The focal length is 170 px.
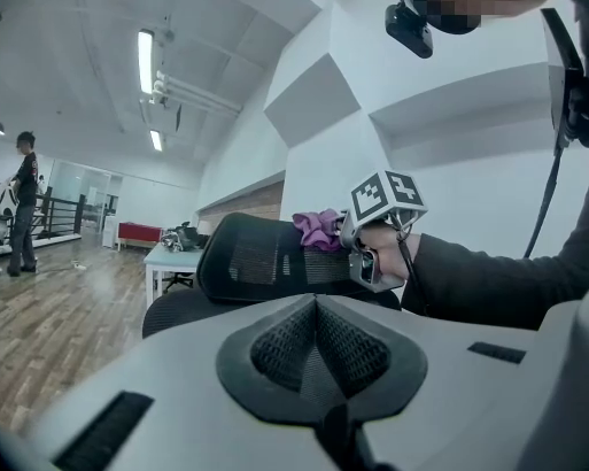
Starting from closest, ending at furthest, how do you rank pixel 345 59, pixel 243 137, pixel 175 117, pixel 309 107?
1. pixel 345 59
2. pixel 309 107
3. pixel 243 137
4. pixel 175 117

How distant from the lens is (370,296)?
1.203ft

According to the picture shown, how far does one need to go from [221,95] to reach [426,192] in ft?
10.580

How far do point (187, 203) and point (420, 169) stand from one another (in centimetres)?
514.4

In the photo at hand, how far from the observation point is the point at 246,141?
164.6cm

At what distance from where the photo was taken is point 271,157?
1.080 m

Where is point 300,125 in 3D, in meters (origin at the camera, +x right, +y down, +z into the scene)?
(0.016, -0.455, 0.632)

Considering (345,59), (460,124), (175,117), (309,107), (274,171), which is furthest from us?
(175,117)

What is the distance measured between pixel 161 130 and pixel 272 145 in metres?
3.631

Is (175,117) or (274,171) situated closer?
(274,171)

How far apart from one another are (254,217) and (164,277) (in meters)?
3.103

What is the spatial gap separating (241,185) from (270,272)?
136.5cm

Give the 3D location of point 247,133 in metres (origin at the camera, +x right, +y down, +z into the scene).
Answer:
(-0.538, -1.087, 1.672)

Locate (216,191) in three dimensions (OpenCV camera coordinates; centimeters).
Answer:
(-117.2, -62.9, 243.8)

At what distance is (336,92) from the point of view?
17.16 inches

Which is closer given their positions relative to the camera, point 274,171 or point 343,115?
point 343,115

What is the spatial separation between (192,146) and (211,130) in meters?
1.102

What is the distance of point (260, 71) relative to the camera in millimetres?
1717

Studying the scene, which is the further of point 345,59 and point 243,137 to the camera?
point 243,137

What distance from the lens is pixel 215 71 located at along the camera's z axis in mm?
1770

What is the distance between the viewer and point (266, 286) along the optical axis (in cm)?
31.1

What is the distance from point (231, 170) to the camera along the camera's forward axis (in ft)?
6.278

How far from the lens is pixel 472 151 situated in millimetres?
313
